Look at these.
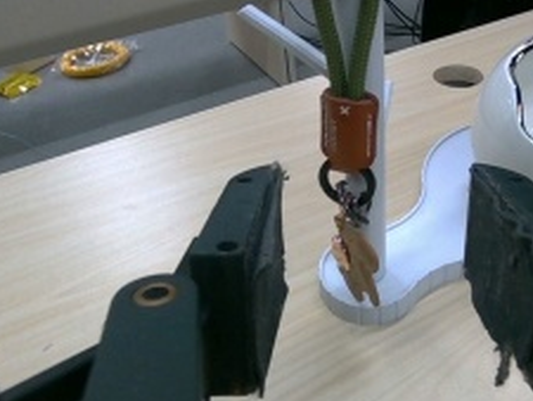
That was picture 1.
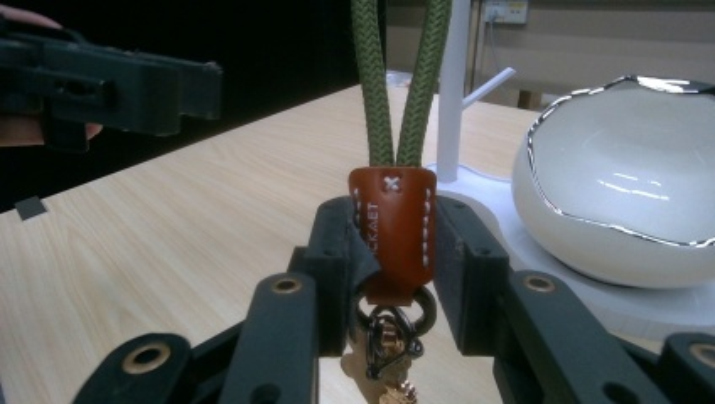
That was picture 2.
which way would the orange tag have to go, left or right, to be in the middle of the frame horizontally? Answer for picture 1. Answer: Left
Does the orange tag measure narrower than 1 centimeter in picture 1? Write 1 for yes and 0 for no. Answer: 0
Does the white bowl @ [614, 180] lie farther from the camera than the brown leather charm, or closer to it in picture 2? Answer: Farther
